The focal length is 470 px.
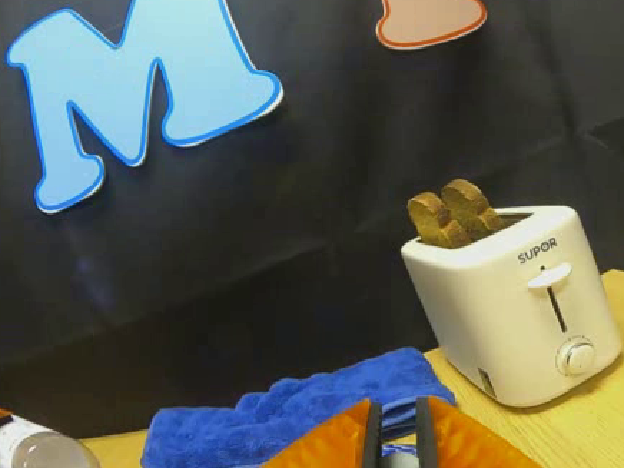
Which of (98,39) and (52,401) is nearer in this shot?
(98,39)

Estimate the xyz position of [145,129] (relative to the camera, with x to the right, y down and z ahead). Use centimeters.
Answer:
(-20.1, -13.5, 50.3)

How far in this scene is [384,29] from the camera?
0.509 metres

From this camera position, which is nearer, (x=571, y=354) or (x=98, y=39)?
(x=571, y=354)

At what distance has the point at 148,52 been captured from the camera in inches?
19.81

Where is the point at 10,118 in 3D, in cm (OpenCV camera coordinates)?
(-42.5, -16.7, 51.4)

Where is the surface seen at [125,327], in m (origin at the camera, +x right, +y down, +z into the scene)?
(-0.235, 0.131, 0.527)

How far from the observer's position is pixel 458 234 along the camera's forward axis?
14.58 inches

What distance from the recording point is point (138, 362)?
53.4cm

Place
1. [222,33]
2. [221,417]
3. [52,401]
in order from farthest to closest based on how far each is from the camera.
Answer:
[52,401]
[222,33]
[221,417]

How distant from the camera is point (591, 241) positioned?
52.5 cm

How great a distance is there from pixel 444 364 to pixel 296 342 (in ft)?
0.563

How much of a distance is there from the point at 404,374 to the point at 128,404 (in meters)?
0.378

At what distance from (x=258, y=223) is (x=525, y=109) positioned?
0.371 m

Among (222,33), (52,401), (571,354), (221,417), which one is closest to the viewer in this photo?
(571,354)

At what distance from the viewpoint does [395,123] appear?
1.679 ft

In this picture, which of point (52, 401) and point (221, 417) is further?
point (52, 401)

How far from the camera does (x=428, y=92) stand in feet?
1.678

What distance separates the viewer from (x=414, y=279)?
470 millimetres

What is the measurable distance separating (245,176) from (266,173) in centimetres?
2.5

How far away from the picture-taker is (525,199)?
0.523 metres

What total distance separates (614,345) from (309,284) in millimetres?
329

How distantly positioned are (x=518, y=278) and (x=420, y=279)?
0.155 meters
